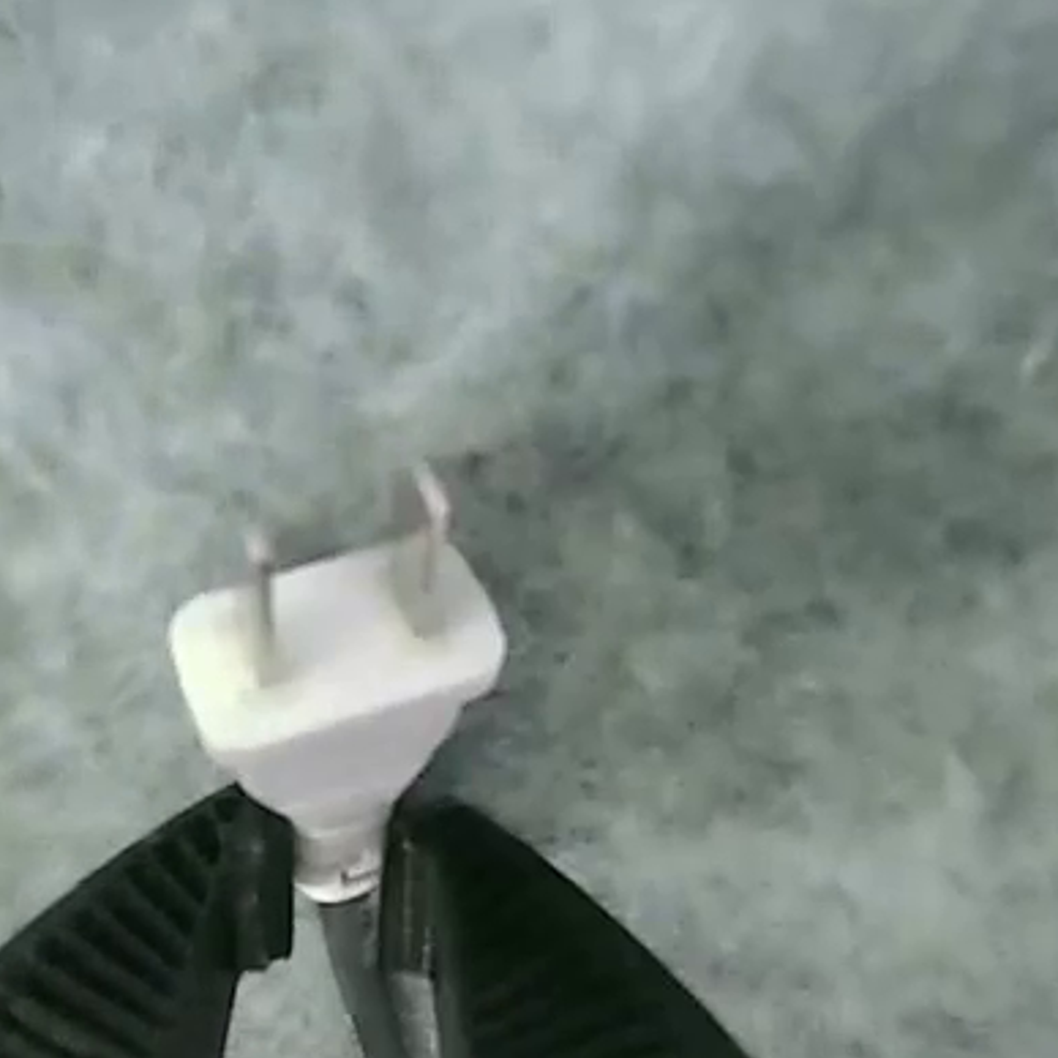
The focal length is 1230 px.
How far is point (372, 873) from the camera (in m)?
0.119
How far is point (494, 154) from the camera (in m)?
0.078
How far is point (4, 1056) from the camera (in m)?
0.089
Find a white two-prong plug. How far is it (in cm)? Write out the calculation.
Pixel: (339, 663)
Opposite edges: (214, 758), (503, 629)
Apparent size = √((503 - 214)² + (758 - 629)²) = 316 px
Real size ≈ 2.4 cm
Distance = focal length · real size / apparent size = 1230 · 2.4 / 316 = 9.3 cm
